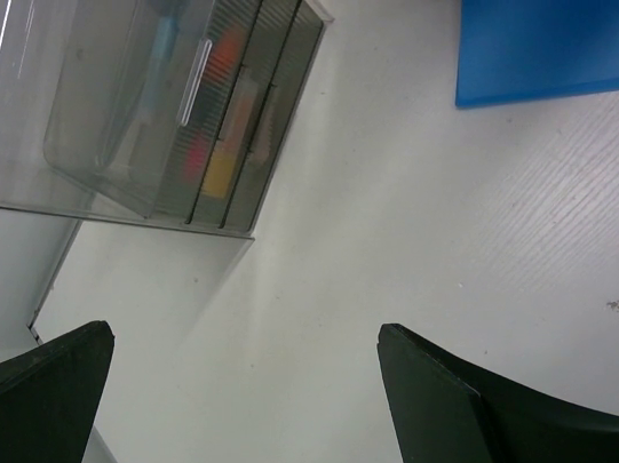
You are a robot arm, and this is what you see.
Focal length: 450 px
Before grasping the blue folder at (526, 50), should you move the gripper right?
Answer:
Yes
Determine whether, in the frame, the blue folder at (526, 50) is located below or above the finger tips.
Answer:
Above
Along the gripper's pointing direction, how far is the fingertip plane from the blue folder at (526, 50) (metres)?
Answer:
0.290 m
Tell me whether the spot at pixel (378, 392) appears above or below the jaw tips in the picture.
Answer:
Below
